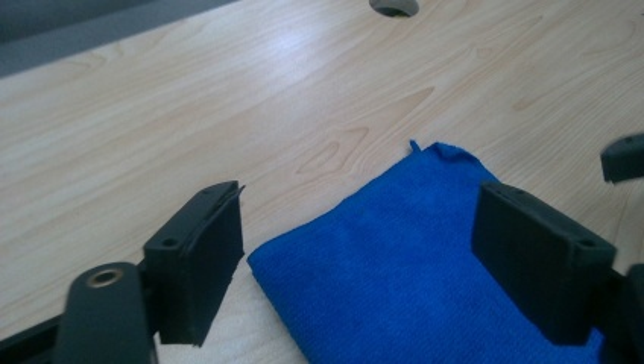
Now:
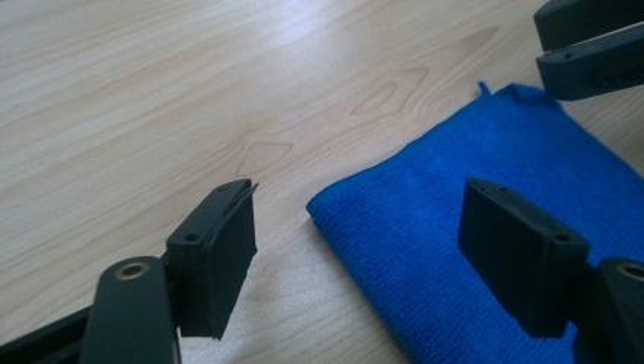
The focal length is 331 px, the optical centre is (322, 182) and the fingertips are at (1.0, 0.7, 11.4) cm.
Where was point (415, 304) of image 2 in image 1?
[329, 346]
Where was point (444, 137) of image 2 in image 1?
[375, 192]
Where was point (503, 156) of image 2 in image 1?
[425, 208]
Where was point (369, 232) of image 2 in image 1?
[295, 283]
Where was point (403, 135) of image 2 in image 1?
[341, 191]
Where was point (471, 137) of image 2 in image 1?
[398, 191]
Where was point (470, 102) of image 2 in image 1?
[402, 158]
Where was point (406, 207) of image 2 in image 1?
[334, 257]
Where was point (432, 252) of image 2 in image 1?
[353, 298]
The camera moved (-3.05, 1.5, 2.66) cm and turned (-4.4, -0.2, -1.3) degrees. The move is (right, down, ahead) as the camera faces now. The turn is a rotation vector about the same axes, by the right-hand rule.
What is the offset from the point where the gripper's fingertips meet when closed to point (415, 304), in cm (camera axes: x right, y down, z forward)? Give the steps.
Match in image 1: (329, 346)
Lens distortion: small
Corrected for the turn = (329, 346) rotated by (4.4, 0.2, 1.3) degrees = (327, 316)
Disparity in x = 327 - 415 = -88 px
Pixels from centre = 327 - 322 = 5 px
Depth = (focal length * move right - pixels from centre * move ahead) / disparity = (331 * (-3.05) - 5 * 2.66) / (-88) = (-1009.55 - 13.3) / (-88) = -1022.85 / (-88) = 11.6 cm
Right of the camera = (x - centre x) * depth / focal length = (415 - 322) * 11.6 / 331 = 3.3 cm
Down from the camera = (y - centre y) * depth / focal length = (304 - 182) * 11.6 / 331 = 4.3 cm
From the fingertips = (right, down, depth) - fingertips = (3.3, 4.3, 11.6) - (1.0, 0.7, 11.4) = (2.3, 3.6, 0.2) cm
Between the fingers? no
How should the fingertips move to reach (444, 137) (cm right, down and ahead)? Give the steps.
Match in image 1: (375, 192)
Lens distortion: small
Corrected for the turn = (375, 192) rotated by (4.4, 0.2, 1.3) degrees = (376, 168)
Disparity in x = 376 - 444 = -68 px
Pixels from centre = 376 - 322 = 54 px
Depth = (focal length * move right - pixels from centre * move ahead) / disparity = (331 * (-3.05) - 54 * 2.66) / (-68) = (-1009.55 - 143.64) / (-68) = -1153.19 / (-68) = 17.0 cm
Right of the camera = (x - centre x) * depth / focal length = (444 - 322) * 17.0 / 331 = 6.3 cm
Down from the camera = (y - centre y) * depth / focal length = (137 - 182) * 17.0 / 331 = -2.3 cm
From the fingertips = (right, down, depth) - fingertips = (6.3, -2.3, 17.0) - (1.0, 0.7, 11.4) = (5.3, -3.0, 5.6) cm
Between the fingers? no
